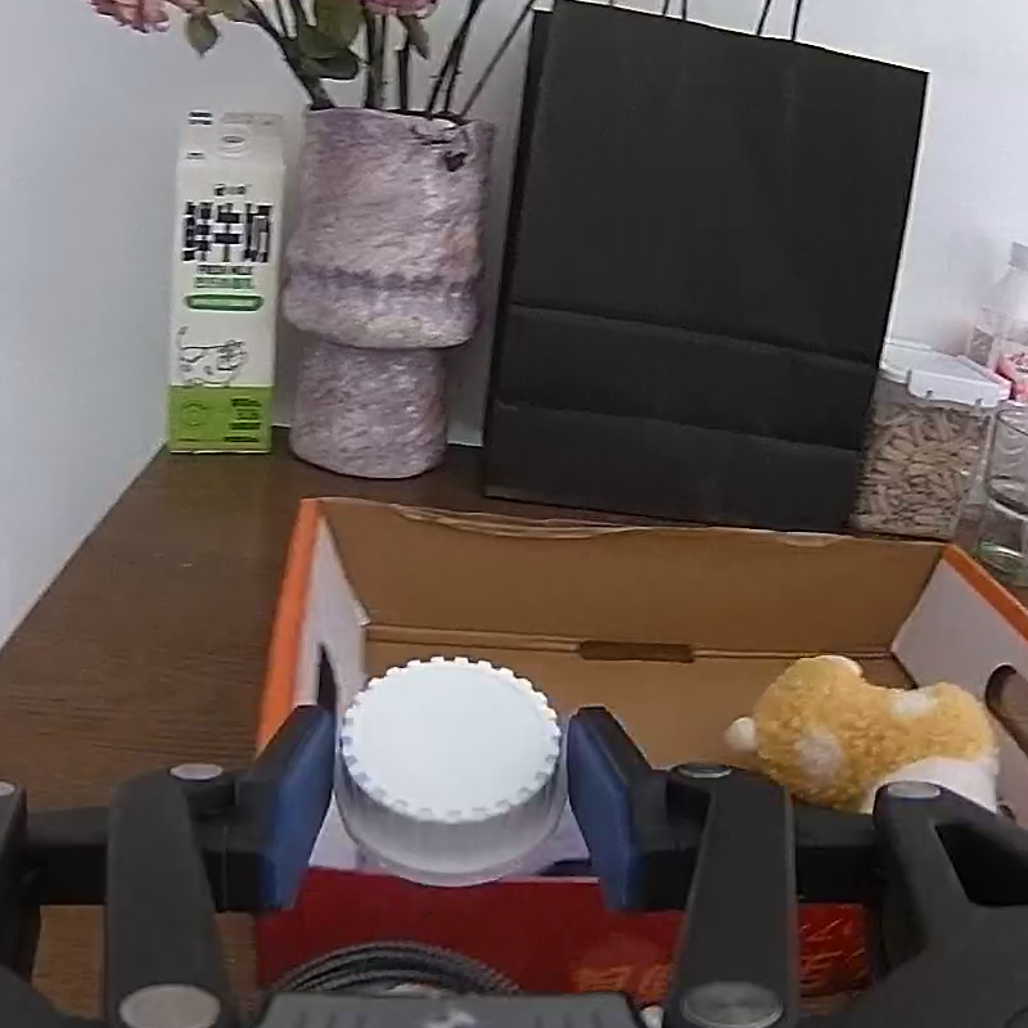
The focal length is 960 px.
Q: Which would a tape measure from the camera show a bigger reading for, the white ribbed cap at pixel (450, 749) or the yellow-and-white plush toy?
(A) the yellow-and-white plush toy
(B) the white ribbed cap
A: A
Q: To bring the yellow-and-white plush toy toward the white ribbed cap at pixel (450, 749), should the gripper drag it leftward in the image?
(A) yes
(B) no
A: A
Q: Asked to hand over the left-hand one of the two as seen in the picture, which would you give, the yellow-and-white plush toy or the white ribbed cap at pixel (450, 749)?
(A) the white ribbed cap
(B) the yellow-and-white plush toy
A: A
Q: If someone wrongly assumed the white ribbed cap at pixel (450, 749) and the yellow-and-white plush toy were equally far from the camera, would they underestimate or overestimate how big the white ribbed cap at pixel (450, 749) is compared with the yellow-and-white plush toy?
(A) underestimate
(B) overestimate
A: B
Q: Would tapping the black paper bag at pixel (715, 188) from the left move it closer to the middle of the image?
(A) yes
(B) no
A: B
